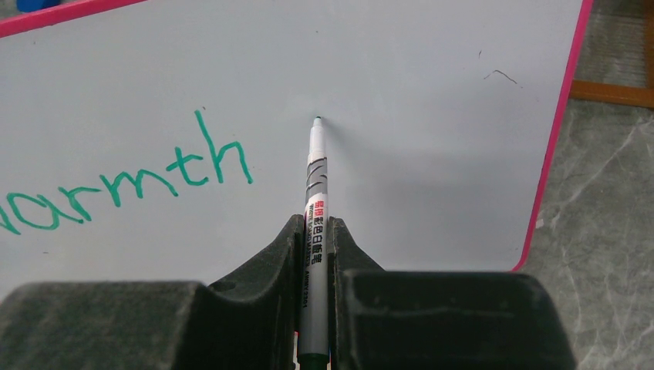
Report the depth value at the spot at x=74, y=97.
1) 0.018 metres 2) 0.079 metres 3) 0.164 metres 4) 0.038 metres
3
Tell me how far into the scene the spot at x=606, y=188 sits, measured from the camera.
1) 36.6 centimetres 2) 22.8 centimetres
1
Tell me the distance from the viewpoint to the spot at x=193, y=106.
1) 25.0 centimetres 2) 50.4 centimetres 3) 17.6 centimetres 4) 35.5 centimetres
3
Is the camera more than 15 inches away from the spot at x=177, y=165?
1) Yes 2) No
2
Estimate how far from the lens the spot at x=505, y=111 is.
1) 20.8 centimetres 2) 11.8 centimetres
1
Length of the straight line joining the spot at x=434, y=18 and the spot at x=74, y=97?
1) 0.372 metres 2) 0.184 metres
2
